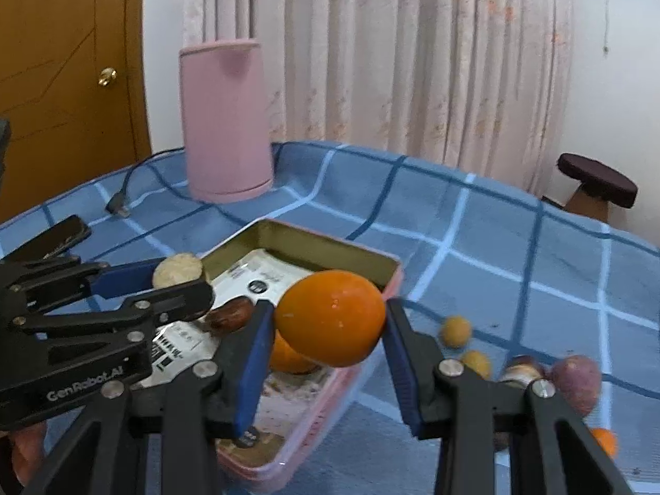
**Is it true or false that the brown fruit @ (226, 319) lies on the side of the purple fruit @ (576, 375) opposite the left?**
false

**If the wrist camera were aimed at the purple fruit @ (576, 375), which way should it pan to aim at the orange @ (330, 317), right or left?**
left

**Suppose the brown fruit @ (226, 319) was accidentally set down in the orange @ (330, 317)'s spot. To return it, should it go right or left in this view?**
left

